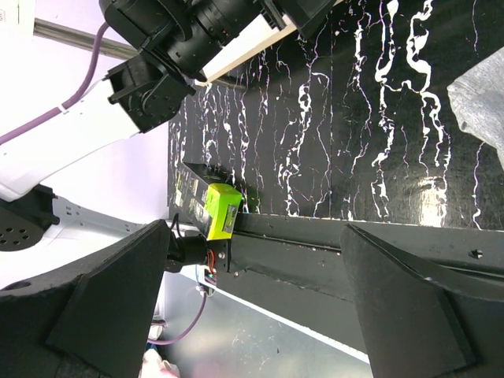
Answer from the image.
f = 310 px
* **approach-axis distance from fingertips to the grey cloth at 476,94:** 16.2 centimetres
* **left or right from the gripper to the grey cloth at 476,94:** right
